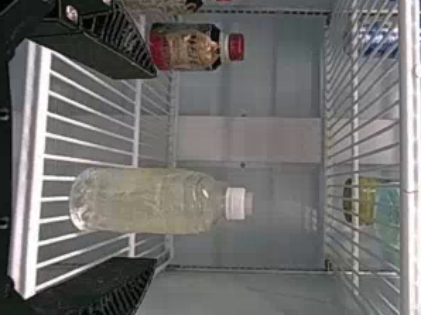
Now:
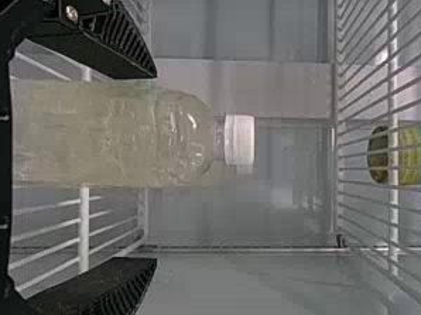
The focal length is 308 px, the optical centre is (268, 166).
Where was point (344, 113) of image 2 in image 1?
[332, 159]
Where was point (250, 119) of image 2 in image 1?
[242, 191]
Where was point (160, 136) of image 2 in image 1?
[186, 205]
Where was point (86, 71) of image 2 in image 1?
[136, 144]
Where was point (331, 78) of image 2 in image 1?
[321, 130]
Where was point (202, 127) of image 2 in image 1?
[212, 197]
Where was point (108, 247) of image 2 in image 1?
hidden
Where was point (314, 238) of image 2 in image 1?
[306, 261]
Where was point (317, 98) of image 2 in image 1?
[310, 146]
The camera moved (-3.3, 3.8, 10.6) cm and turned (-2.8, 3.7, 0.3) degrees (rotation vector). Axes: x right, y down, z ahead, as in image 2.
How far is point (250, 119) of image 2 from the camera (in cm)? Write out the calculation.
Same point in image 1: (242, 191)
Lens distortion: small
Corrected for the turn = (242, 191) rotated by (2.8, -3.7, -0.3) degrees = (222, 176)
Disparity in y = 176 - 119 = 57 px
Pixels from centre = 176 - 166 = 10 px
Depth = (focal length × move down - pixels from centre × move ahead) / disparity = (308 × 3.8 - 10 × 10.6) / 57 = (1170.4 - 106) / 57 = 1064.4 / 57 = 18.7 cm
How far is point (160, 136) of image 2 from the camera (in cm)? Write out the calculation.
Same point in image 1: (186, 205)
Lens distortion: small
Corrected for the turn = (186, 205) rotated by (2.8, -3.7, -0.3) degrees = (165, 191)
Disparity in y = 191 - 136 = 55 px
Pixels from centre = 191 - 166 = 25 px
Depth = (focal length × move down - pixels from centre × move ahead) / disparity = (308 × 3.8 - 25 × 10.6) / 55 = (1170.4 - 265) / 55 = 905.4 / 55 = 16.5 cm
